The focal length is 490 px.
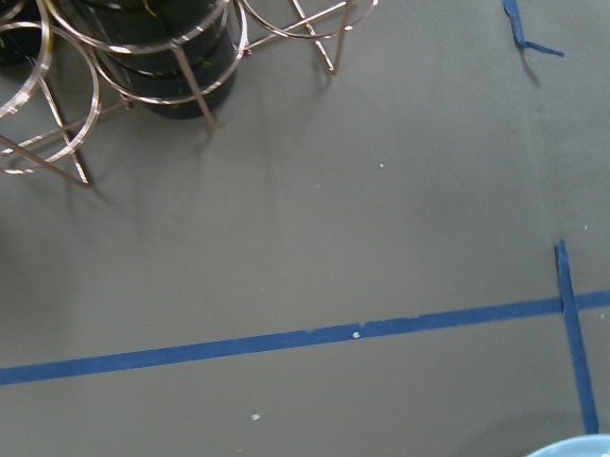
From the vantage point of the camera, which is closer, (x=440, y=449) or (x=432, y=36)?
(x=440, y=449)

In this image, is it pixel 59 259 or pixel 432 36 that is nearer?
pixel 59 259

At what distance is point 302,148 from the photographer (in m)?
0.32

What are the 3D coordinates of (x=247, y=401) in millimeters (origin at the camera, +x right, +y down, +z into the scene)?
(-35, 105, 299)

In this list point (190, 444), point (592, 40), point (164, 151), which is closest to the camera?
point (190, 444)

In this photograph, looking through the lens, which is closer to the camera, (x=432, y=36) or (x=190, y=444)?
(x=190, y=444)

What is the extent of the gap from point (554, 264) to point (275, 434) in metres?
0.21

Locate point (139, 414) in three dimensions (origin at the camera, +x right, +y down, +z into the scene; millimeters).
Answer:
(-100, 112, 295)

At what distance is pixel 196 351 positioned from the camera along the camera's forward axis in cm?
30.2

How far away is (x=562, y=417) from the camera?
1.008ft

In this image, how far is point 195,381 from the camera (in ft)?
0.98

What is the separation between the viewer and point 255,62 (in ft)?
1.08

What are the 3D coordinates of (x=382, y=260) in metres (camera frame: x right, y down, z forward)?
(0.049, 0.020, 0.315)

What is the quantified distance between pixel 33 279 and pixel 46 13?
0.537ft

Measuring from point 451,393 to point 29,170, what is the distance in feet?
0.98

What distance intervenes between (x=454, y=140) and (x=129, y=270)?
0.23m

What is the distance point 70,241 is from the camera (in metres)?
0.31

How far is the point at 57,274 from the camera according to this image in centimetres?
30.4

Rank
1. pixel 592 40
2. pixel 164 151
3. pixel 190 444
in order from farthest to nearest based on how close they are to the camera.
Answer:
pixel 592 40, pixel 164 151, pixel 190 444

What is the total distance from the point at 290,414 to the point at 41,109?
0.821 feet

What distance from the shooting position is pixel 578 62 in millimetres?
341

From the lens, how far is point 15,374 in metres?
0.29

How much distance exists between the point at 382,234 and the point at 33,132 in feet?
0.77
